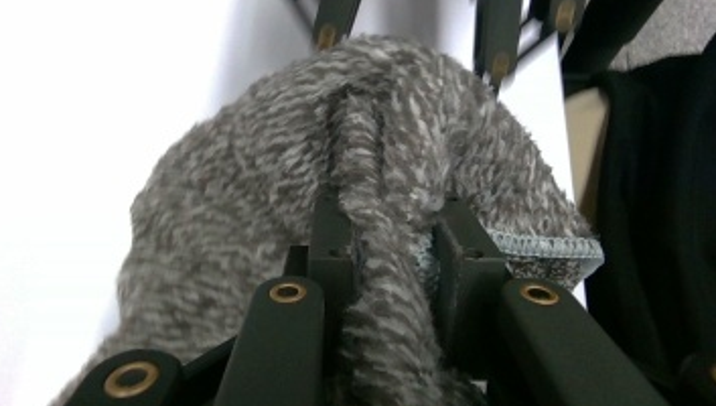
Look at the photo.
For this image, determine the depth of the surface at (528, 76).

Estimated at 21.4 cm.

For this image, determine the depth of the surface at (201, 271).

Estimated at 9.5 cm.

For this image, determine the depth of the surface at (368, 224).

Estimated at 8.1 cm.

